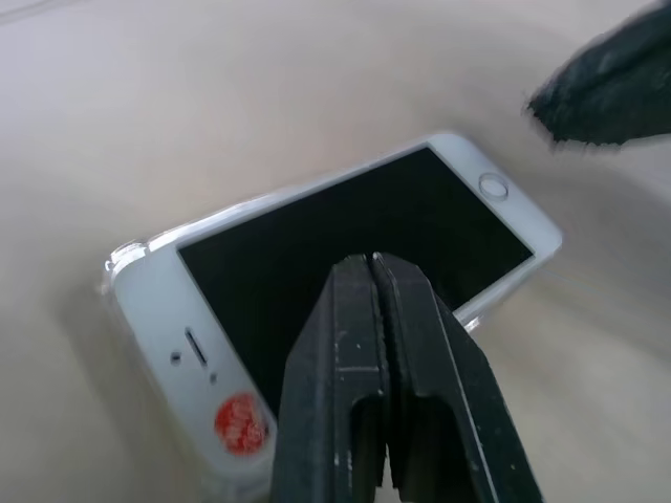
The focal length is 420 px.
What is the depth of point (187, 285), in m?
0.10
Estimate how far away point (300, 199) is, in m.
0.12
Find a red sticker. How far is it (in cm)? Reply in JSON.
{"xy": [241, 429], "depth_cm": 8.2}
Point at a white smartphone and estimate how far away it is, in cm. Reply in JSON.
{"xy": [215, 296], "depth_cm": 9.7}
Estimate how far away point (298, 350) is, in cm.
7.1
